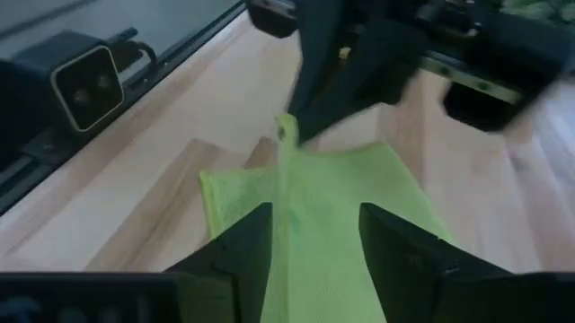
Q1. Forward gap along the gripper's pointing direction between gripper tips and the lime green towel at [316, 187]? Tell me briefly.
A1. Around 8.8 centimeters forward.

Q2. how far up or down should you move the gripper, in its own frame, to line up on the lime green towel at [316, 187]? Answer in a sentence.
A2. Shift 3.2 centimeters down.

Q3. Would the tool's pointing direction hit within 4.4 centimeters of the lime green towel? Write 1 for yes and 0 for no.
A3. 1

